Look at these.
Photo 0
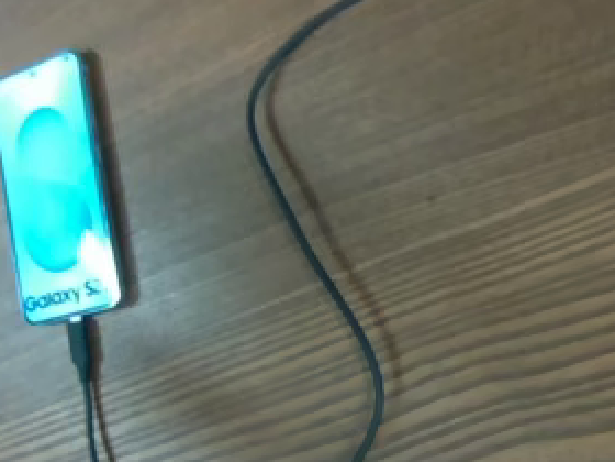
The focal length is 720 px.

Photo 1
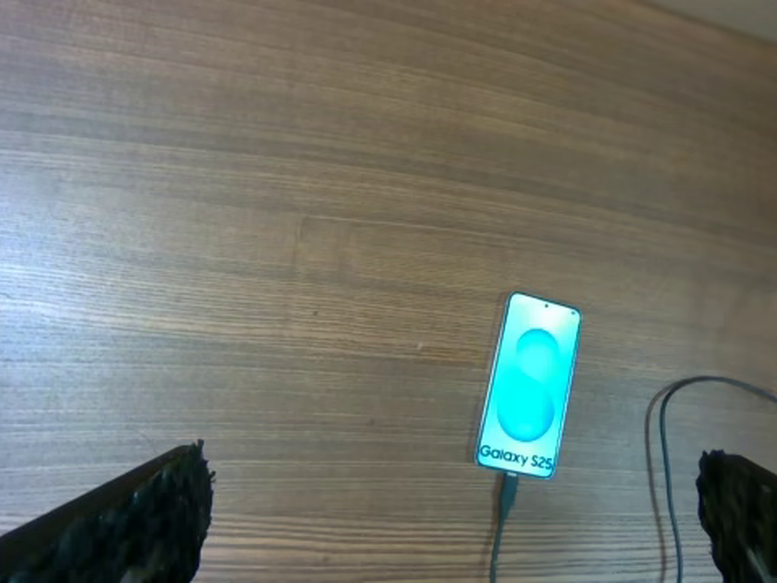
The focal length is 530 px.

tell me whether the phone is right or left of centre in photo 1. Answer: Right
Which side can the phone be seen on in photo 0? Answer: Left
